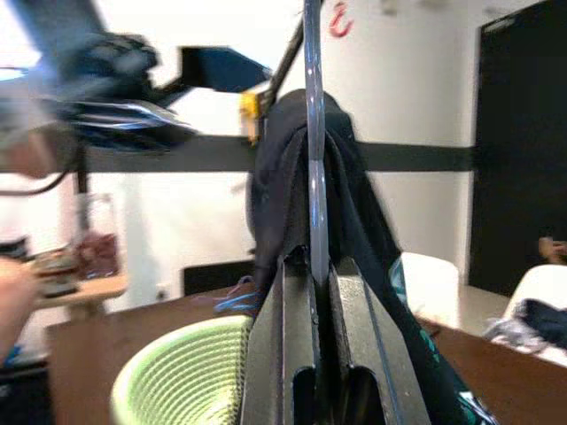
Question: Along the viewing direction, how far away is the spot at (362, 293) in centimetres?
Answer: 8

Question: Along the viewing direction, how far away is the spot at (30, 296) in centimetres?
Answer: 65

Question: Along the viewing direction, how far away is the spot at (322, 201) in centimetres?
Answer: 10

